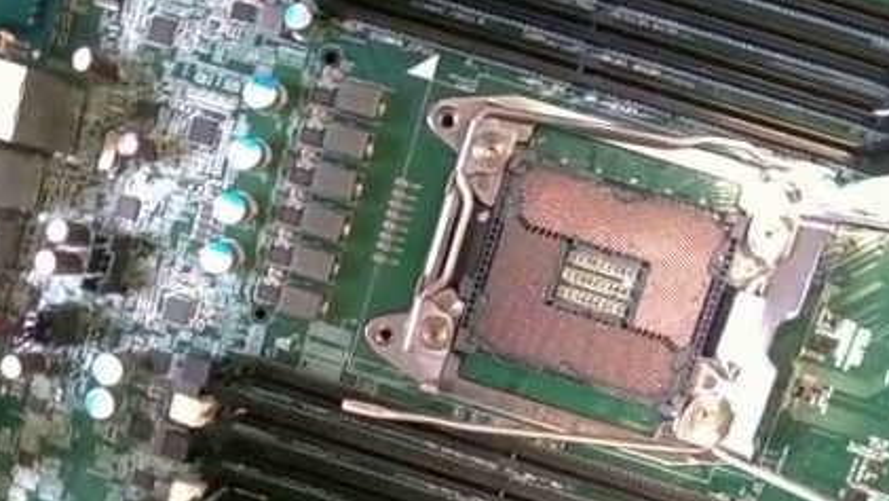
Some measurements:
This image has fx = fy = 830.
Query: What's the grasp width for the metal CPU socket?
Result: 58 mm
